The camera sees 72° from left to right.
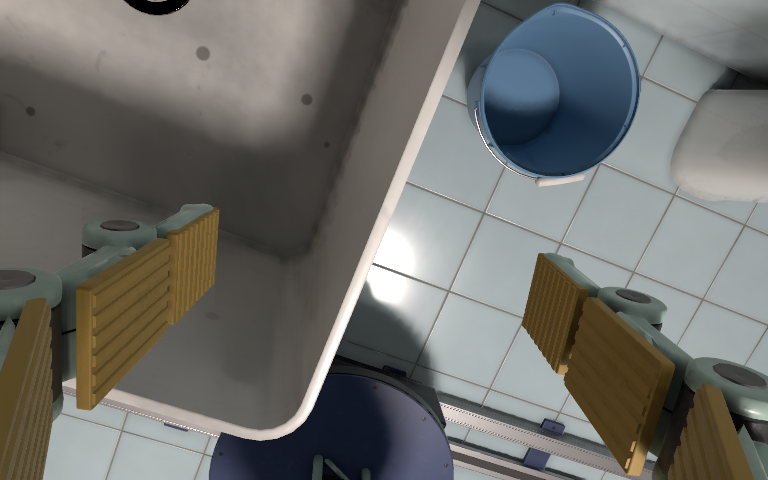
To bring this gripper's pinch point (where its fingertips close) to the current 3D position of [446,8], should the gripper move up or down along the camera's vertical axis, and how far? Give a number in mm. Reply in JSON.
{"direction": "up", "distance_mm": 160}

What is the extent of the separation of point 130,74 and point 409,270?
2.565 ft

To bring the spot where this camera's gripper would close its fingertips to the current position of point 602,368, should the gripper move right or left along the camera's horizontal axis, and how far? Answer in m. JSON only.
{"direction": "right", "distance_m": 0.066}

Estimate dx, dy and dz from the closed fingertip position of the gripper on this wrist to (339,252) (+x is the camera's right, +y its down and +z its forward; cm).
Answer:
(-3.1, -0.6, 20.5)

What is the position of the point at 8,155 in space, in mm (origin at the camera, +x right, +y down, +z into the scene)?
(-413, -93, 580)

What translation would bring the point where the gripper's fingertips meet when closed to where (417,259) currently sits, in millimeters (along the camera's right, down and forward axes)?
(81, 30, 1025)

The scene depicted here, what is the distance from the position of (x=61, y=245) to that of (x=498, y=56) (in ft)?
3.06

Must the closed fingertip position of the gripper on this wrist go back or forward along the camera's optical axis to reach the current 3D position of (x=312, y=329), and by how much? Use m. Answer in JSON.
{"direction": "forward", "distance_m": 0.203}

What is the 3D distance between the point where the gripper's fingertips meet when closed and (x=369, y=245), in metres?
0.12

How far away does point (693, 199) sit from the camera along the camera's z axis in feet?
4.07

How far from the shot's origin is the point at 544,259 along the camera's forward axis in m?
0.21

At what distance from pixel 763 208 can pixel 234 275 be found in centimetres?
128.7

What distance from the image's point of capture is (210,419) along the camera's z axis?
13.26 inches

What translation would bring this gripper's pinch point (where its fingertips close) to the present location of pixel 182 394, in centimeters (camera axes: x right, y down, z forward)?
(-13.0, 8.6, 14.7)

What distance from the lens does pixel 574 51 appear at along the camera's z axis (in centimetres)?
101.6

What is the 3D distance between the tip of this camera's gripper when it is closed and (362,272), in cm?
12.1

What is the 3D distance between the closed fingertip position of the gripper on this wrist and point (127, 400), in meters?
0.22

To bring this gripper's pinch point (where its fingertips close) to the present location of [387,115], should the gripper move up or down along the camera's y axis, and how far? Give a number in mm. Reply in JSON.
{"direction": "up", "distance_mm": 112}

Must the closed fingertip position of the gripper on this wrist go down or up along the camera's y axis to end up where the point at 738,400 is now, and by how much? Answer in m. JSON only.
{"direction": "down", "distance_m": 0.019}

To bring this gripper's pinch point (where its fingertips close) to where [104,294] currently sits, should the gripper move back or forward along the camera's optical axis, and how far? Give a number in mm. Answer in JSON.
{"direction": "back", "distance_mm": 76}
